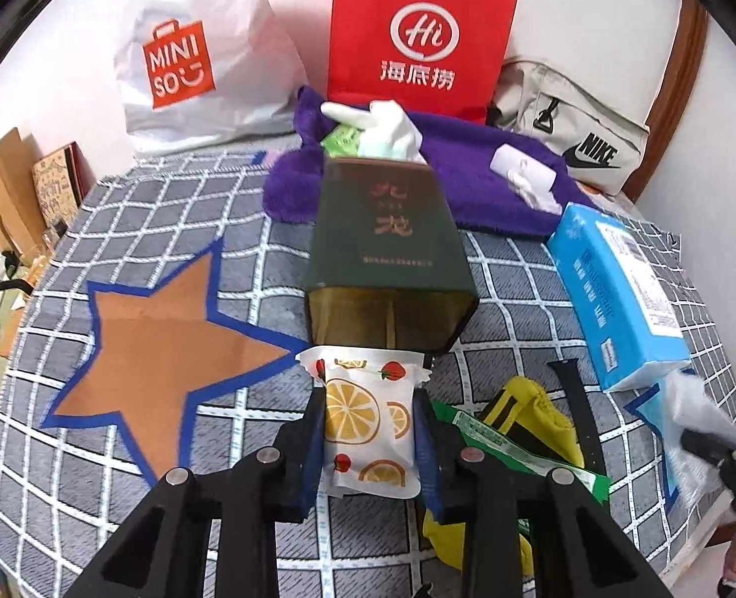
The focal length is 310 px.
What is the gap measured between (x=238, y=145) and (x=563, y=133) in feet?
1.497

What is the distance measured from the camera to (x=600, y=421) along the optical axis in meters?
0.157

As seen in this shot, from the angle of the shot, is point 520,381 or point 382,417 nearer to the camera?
point 382,417

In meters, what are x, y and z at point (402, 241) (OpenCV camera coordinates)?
(0.016, -0.028, 0.143)

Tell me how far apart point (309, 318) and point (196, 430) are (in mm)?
86

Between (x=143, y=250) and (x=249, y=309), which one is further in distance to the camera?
(x=143, y=250)

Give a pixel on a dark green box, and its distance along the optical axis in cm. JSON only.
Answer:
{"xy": [389, 253], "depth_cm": 13.8}

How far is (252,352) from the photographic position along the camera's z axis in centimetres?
16.5

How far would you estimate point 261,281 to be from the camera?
195mm

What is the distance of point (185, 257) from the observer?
0.668 ft

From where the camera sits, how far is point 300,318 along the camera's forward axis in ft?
0.593

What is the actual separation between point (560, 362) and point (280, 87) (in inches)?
15.39

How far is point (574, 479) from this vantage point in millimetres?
57

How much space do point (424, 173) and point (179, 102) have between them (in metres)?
0.282

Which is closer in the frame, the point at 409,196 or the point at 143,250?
the point at 409,196

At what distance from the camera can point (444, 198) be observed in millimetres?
177

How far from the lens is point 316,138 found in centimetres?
28.1

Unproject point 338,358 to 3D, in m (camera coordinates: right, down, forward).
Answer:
(-0.012, 0.024, 0.123)
